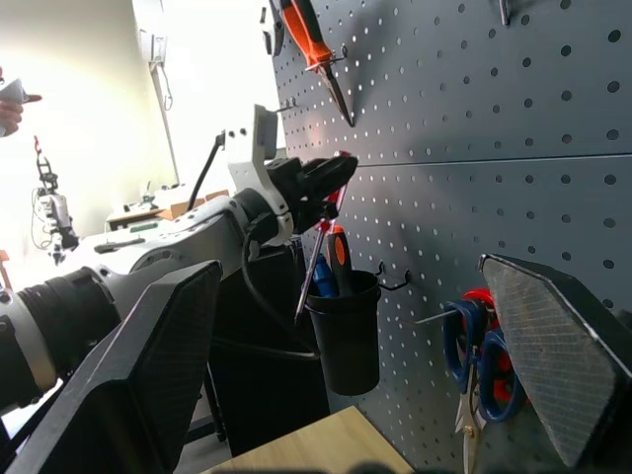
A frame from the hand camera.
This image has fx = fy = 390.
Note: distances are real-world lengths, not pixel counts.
Question: What's the spatial distance between the spot at pixel x=433, y=236 and the spot at pixel x=357, y=78?
Answer: Around 177 millimeters

Question: Estimate depth: the black cup at pixel x=345, y=331. If something is missing from the image, reply 'n/a'.
Answer: Around 378 millimeters

